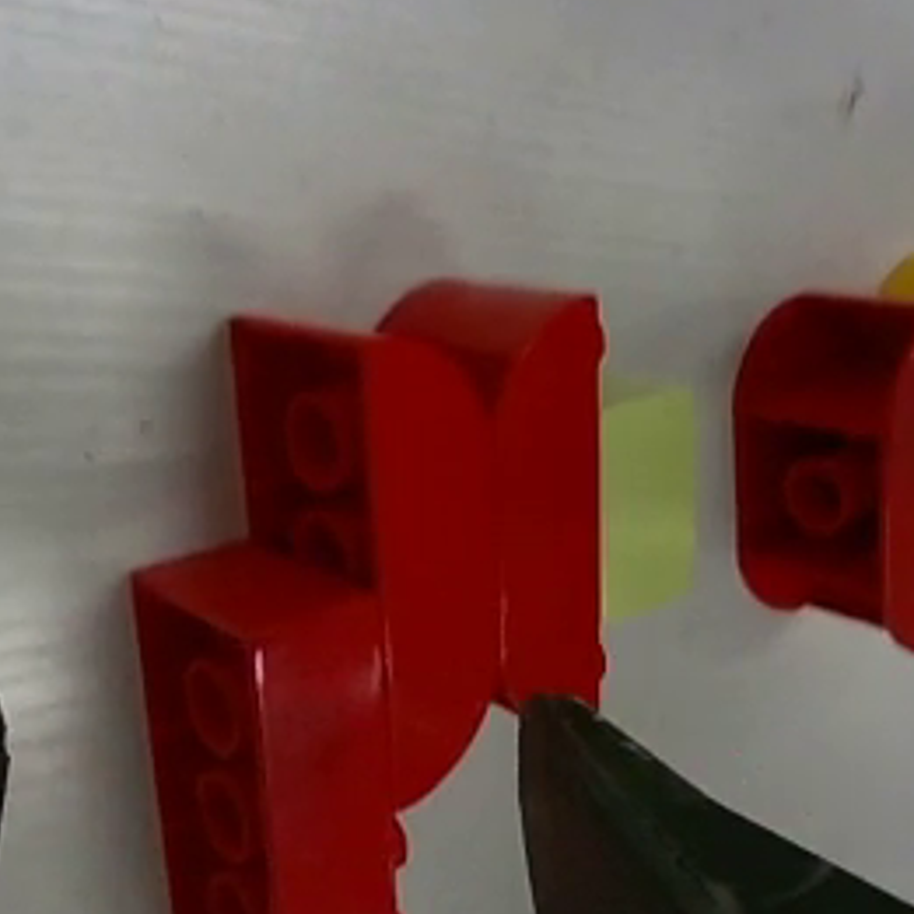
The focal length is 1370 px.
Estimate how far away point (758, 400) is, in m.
0.24
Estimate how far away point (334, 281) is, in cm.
19.2
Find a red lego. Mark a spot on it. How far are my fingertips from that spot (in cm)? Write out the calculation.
Where the fingertips would meet: pixel (275, 701), depth ≈ 14.9 cm
Red lego: pixel (870, 400), depth ≈ 22.8 cm
Ahead = object depth - fingertip depth = 22.8 - 14.9 = 7.9 cm
Right of the fingertips ≈ 9.6 cm
Down from the fingertips ≈ -4.1 cm
Total distance = √(ahead² + right² + down²) = √(7.9² + 9.6² + (-4.1)²) = 13.1 cm
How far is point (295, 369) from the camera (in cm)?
17.6
